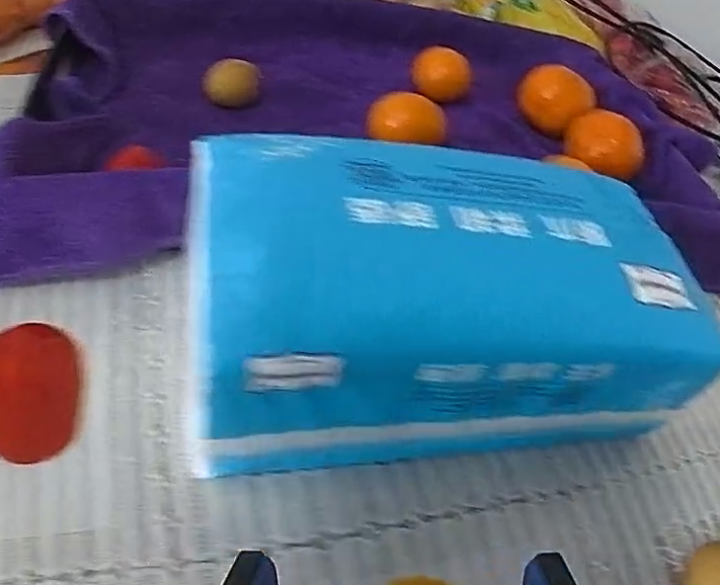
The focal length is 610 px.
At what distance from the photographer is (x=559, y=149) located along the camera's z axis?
329 millimetres

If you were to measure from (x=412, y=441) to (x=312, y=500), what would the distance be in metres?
0.032

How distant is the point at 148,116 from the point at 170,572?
8.40 inches

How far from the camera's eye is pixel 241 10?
1.111ft

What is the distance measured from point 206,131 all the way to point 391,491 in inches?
7.37

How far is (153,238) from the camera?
0.197 meters

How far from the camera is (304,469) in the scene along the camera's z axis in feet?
0.547

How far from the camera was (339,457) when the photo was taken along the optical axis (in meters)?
0.163

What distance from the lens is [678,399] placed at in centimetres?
17.5

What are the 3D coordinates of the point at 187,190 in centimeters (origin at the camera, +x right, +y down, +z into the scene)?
(-5.6, -3.5, 19.3)

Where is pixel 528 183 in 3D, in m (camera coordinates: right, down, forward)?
(0.052, -0.035, 0.184)

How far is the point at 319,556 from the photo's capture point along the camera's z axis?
0.491ft

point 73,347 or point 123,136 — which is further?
point 123,136

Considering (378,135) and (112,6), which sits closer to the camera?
(378,135)

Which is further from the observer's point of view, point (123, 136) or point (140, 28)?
point (140, 28)

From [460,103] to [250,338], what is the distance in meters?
0.263

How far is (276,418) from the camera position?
0.455ft
